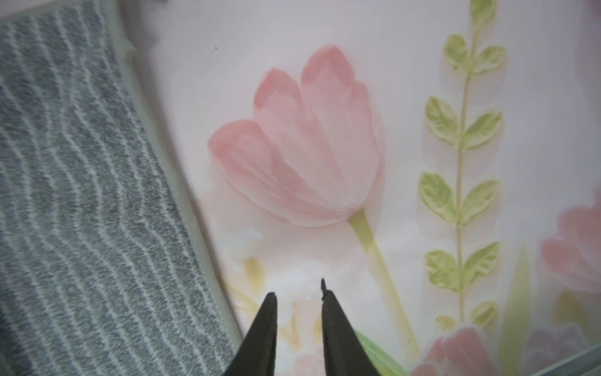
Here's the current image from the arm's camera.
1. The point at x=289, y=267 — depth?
~14.1 cm
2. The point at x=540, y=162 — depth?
~14.2 cm
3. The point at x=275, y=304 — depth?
~8.9 cm
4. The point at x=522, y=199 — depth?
~14.4 cm
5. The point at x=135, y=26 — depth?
~12.2 cm
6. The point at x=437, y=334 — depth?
~15.3 cm
